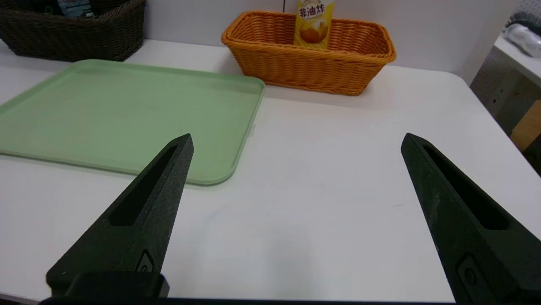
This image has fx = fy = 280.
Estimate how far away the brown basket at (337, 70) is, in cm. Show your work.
True span ~ 26.7 cm
Edges: (225, 44), (392, 61)
Apparent span = sqrt((392 - 225)**2 + (61 - 44)**2) = 168 px
Distance from the camera = focal length * true span / apparent span = 280 * 26.7 / 168 = 44.5 cm
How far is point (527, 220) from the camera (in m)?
0.31
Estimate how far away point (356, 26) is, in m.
0.56
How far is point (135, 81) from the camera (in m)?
0.51
